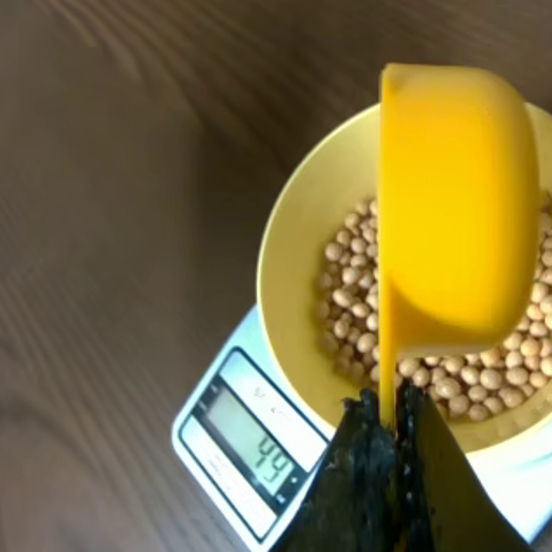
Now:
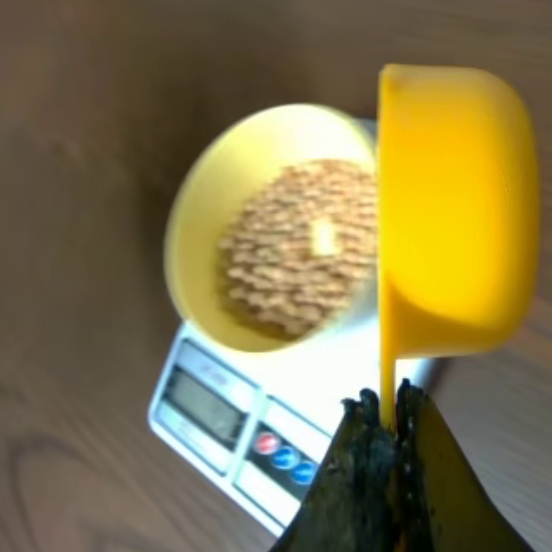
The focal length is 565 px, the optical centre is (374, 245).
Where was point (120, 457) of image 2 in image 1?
[124, 463]
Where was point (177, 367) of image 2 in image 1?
[220, 379]
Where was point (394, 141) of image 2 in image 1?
moved
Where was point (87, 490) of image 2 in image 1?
[75, 491]
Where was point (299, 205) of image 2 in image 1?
hidden
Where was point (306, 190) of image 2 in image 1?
hidden
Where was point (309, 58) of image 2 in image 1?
[457, 15]
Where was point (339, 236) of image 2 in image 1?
hidden
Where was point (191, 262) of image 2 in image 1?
[286, 273]
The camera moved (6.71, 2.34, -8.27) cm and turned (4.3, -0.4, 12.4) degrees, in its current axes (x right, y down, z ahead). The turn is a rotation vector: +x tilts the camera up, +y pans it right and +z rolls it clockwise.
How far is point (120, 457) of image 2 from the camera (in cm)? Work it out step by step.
Same point in image 1: (124, 463)
Lens distortion: small
With the camera's turn undone = (124, 463) rotated by (-4.3, 0.4, -12.4) degrees = (179, 563)
Parallax in y = 563 - 457 = 106 px
Pixels from centre = 563 - 245 = 318 px
Depth = (focal length * move down - pixels from centre * move ahead) / parallax = (565 * 2.34 - 318 * (-8.27)) / 106 = (1322.1 - (-2629.86)) / 106 = 3951.96 / 106 = 37.3 cm
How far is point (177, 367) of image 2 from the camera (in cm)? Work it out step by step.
Same point in image 1: (220, 379)
Lens distortion: small
With the camera's turn undone = (220, 379) rotated by (-4.3, 0.4, -12.4) degrees = (258, 455)
Parallax in y = 455 - 367 = 88 px
Pixels from centre = 455 - 245 = 210 px
Depth = (focal length * move down - pixels from centre * move ahead) / parallax = (565 * 2.34 - 210 * (-8.27)) / 88 = (1322.1 - (-1736.7)) / 88 = 3058.8 / 88 = 34.8 cm
